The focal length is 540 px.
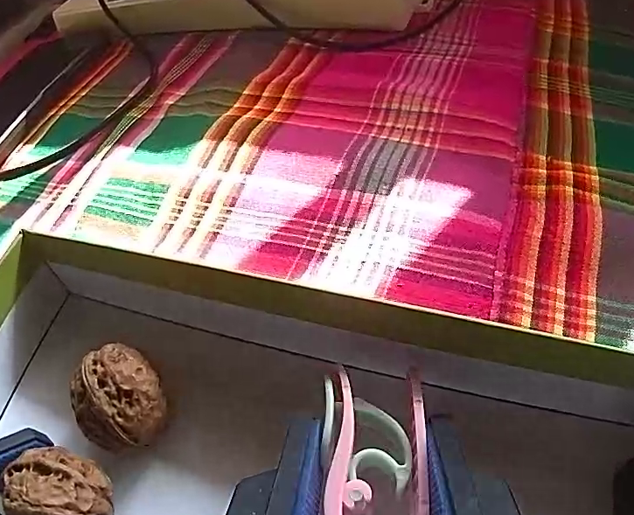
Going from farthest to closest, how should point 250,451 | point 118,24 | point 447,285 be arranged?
point 118,24 → point 447,285 → point 250,451

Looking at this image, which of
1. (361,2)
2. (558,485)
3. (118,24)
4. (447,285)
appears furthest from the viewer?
(118,24)

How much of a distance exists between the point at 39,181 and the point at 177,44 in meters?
0.122

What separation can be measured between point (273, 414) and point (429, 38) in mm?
209

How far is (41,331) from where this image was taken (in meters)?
0.170

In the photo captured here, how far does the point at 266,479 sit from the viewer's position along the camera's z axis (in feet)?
0.317

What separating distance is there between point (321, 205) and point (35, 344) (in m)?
0.113

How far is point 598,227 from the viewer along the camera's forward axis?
166 millimetres

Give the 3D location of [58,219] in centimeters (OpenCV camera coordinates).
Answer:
(-11.2, -1.8, 21.4)

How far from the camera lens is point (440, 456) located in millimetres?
98

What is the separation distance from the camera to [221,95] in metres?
0.249

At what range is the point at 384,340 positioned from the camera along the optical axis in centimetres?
12.8

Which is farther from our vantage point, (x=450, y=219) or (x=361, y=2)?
(x=361, y=2)

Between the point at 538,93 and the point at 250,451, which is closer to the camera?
the point at 250,451

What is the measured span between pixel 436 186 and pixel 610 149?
7.9cm

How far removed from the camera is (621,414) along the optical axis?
0.382 feet

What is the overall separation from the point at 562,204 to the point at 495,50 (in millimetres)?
114

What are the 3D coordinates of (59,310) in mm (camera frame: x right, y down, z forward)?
(-93, 18, 177)

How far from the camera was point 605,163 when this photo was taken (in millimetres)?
188

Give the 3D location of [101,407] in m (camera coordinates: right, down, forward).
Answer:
(-0.056, 0.037, 0.126)

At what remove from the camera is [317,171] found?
201mm

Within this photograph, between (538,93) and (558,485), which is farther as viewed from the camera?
(538,93)

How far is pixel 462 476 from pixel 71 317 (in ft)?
0.469
